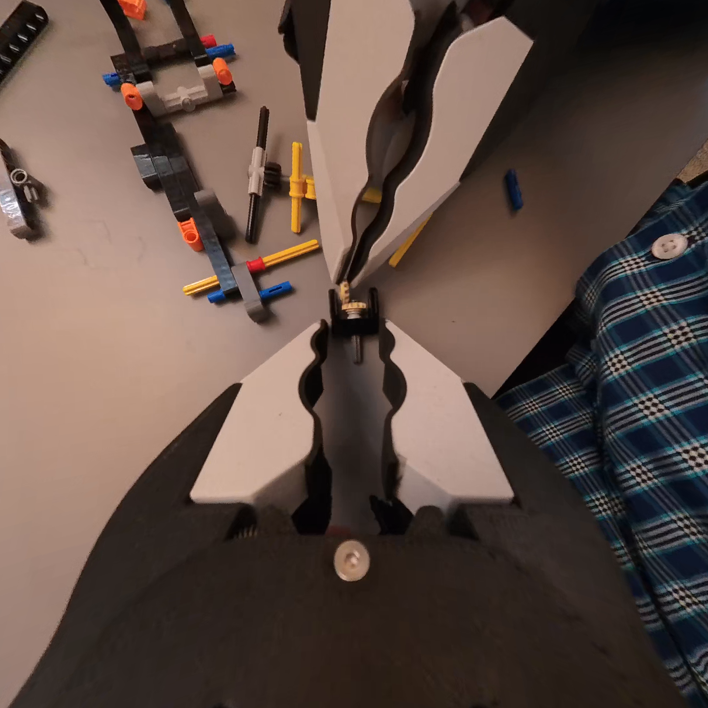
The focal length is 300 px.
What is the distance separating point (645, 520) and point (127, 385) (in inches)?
9.31

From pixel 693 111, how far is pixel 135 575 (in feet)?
1.182

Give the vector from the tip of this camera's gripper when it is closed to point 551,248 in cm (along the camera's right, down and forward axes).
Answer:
(11.5, -4.6, 2.2)

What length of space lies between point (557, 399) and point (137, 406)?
235 mm

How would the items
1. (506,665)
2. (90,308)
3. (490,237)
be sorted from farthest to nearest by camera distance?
(490,237) → (90,308) → (506,665)

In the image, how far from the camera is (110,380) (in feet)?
0.469

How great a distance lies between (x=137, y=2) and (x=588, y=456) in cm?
35.4

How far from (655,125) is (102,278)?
343 millimetres

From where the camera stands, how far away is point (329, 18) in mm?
86

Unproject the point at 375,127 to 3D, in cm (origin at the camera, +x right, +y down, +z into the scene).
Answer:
(1.3, -13.2, 17.2)

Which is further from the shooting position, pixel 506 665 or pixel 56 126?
pixel 56 126

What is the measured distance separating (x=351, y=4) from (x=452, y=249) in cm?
10.9

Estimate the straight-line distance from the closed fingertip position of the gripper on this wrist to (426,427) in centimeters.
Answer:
8.3

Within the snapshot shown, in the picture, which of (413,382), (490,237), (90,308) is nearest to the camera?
(413,382)

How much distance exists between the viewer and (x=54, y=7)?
0.557 ft

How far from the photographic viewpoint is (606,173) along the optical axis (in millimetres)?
184

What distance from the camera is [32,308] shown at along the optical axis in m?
0.145

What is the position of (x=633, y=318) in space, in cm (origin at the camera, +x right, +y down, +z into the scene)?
(11.9, -1.5, 12.6)

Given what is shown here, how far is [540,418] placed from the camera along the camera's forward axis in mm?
184

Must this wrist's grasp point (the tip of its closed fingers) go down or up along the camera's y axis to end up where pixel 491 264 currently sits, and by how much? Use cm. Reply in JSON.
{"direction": "up", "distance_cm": 3.5}

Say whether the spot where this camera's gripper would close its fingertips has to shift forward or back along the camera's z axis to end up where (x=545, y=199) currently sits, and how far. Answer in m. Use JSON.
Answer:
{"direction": "forward", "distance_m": 0.027}

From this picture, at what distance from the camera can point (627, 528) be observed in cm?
13.9

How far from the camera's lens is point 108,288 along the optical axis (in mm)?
149

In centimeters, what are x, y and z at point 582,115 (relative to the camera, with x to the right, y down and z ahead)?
(14.6, -15.2, 19.0)

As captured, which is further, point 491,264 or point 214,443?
point 491,264

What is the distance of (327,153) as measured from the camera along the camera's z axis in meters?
0.106
